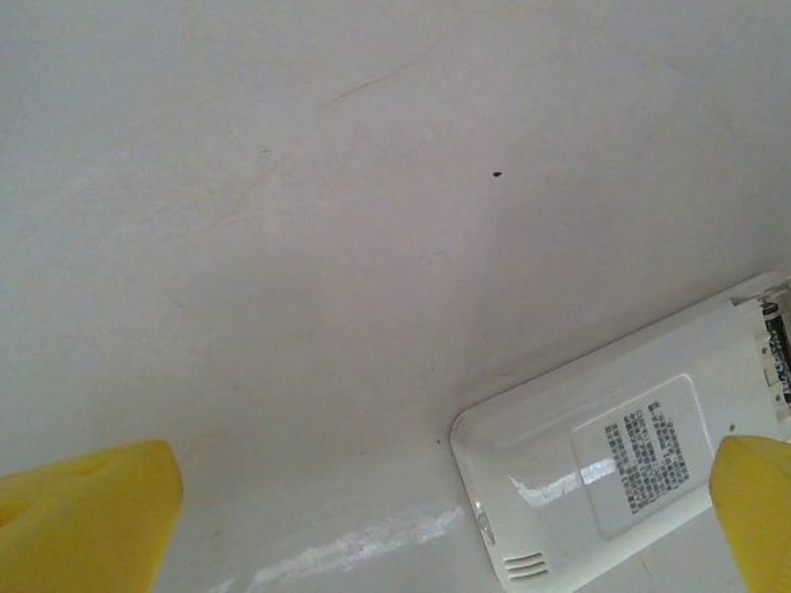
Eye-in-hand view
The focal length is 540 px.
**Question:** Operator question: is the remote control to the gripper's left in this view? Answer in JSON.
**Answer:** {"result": false}

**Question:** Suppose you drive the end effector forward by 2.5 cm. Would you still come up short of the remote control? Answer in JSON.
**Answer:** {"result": true}

